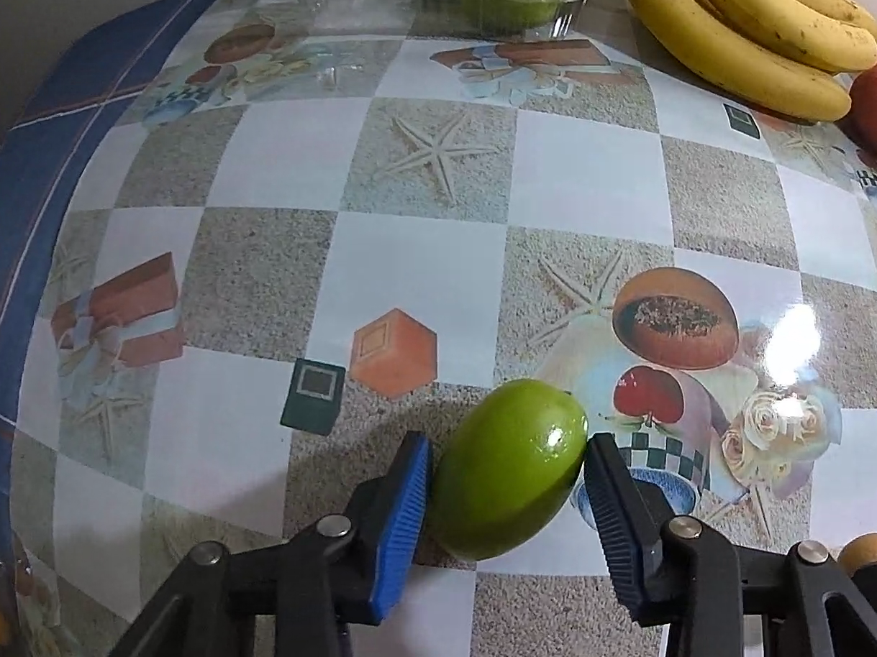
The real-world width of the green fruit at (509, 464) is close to 1.4 inches.
